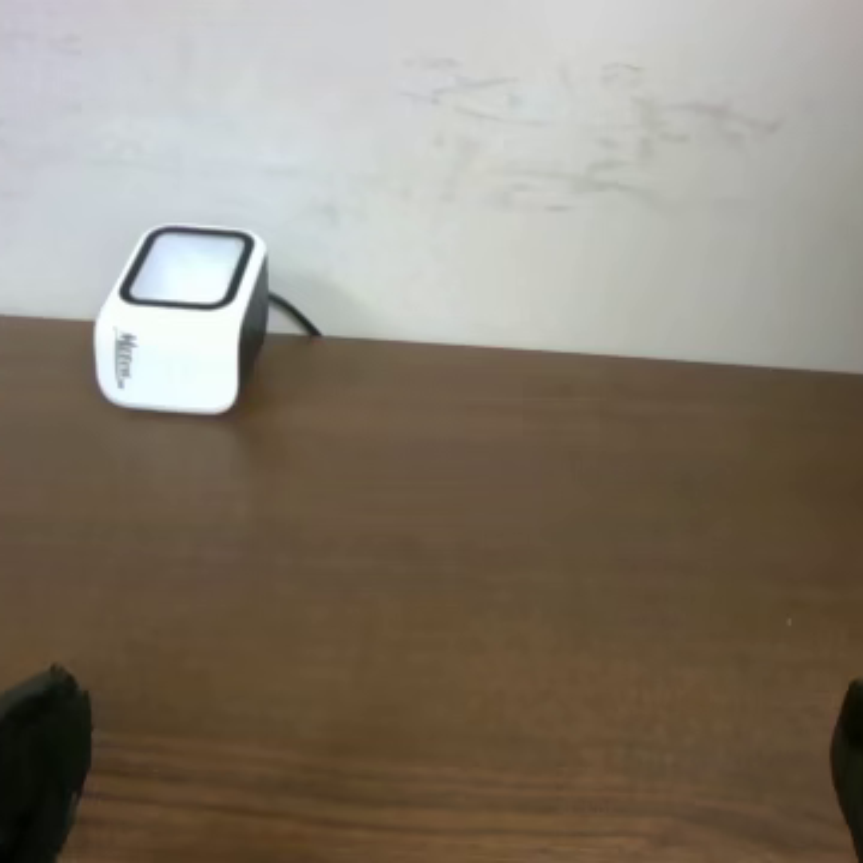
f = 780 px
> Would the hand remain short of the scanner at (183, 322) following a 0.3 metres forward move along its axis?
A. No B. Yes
B. Yes
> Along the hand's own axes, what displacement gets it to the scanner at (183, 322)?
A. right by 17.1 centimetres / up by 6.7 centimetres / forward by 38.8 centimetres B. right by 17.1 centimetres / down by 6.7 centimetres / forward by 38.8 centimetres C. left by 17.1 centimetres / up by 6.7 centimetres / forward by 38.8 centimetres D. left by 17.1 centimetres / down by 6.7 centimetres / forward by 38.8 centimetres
D. left by 17.1 centimetres / down by 6.7 centimetres / forward by 38.8 centimetres
